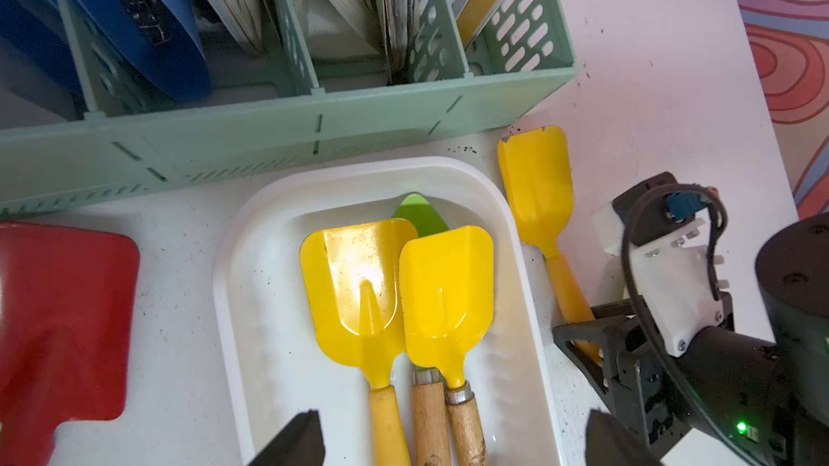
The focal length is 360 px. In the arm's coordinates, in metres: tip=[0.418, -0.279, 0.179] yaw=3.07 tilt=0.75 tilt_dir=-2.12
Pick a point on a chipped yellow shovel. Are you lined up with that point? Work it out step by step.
Chipped yellow shovel: at (350, 256)
Going straight down, the gripper lands at: (358, 355)
Error right in the image ≈ -0.010 m
Error up in the image ≈ 0.057 m
Image right, in the arm's axes = (cos(yaw), sin(yaw)) = (cos(3.07), sin(3.07)) = (-0.997, 0.072)
Image up, in the arm's axes = (-sin(yaw), cos(yaw)) = (-0.072, -0.997)
Move = error right * image right + error up * image up = -0.010 * (-0.997, 0.072) + 0.057 * (-0.072, -0.997) = (0.006, -0.058) m
Goal = tip + move = (0.418, -0.279) + (0.006, -0.058) = (0.424, -0.337) m
Length of the move = sqrt(0.006^2 + (-0.058)^2) = 0.058 m
Lined up (within 0.02 m)? 0.058 >= 0.02, so no
